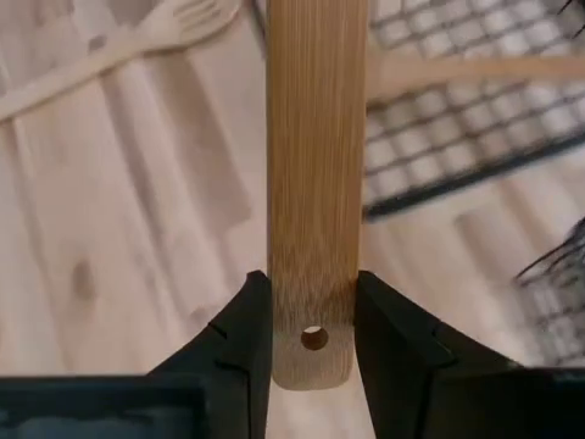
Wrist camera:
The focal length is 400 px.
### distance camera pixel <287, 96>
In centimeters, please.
That's 8.8 centimeters.

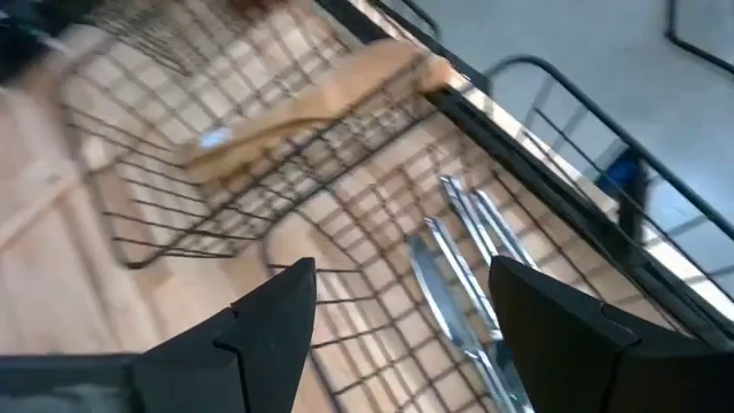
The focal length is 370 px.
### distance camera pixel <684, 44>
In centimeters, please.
That's 122.1 centimeters.

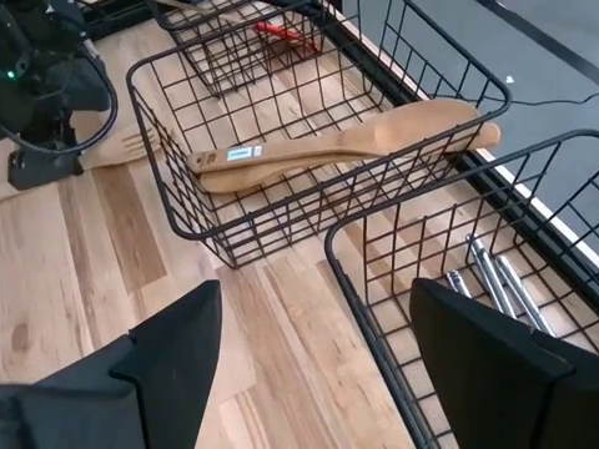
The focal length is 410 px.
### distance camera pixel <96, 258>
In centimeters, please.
That's 41.8 centimeters.

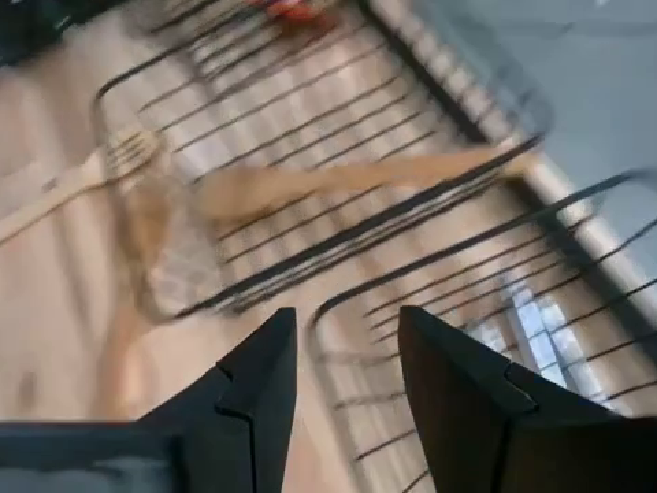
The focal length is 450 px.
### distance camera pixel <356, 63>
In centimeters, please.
That's 47.3 centimeters.

